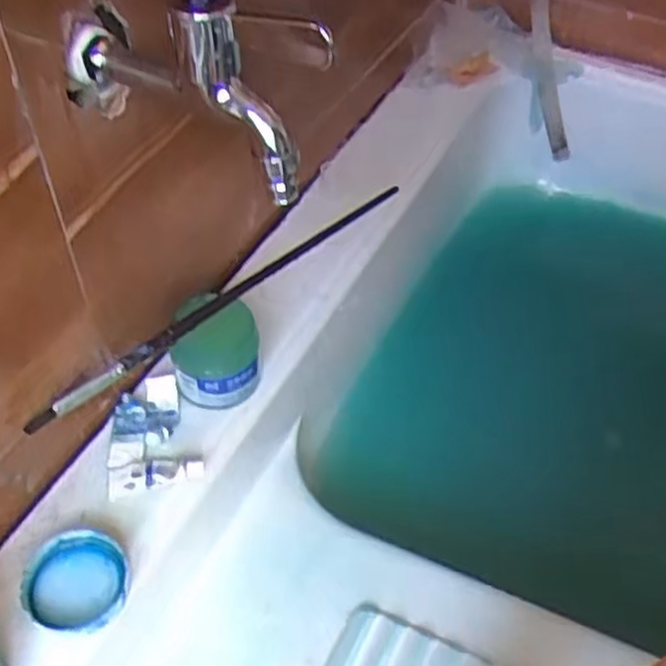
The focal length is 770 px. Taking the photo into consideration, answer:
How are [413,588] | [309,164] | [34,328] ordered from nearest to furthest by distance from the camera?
[34,328] → [413,588] → [309,164]

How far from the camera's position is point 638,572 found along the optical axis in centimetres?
93.5

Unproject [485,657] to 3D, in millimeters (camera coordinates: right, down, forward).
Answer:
(94, 200, 476)

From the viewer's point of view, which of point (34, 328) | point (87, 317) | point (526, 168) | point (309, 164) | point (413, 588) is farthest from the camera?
point (526, 168)

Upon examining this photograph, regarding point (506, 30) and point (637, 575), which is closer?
point (506, 30)

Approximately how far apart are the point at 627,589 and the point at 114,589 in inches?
28.20

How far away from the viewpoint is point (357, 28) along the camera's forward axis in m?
0.96

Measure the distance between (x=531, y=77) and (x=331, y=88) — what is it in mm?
235

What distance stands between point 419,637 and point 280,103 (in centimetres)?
47.5

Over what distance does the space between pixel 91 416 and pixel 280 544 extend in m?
0.15

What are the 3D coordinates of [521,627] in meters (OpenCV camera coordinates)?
(0.119, 0.187, 0.489)

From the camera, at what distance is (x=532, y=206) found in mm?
880

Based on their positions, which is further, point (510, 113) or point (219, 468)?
point (510, 113)

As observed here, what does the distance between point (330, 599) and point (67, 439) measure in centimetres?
19.7

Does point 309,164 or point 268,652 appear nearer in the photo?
point 268,652

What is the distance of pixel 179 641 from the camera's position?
1.535ft

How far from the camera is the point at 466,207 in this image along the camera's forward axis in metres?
0.85

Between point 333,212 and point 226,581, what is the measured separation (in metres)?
0.32

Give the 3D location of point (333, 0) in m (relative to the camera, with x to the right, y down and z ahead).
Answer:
(0.001, -0.410, 0.949)

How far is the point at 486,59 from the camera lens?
78.6cm

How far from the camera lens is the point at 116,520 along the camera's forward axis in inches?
18.10

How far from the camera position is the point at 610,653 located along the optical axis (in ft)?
1.55

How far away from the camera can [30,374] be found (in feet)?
1.38
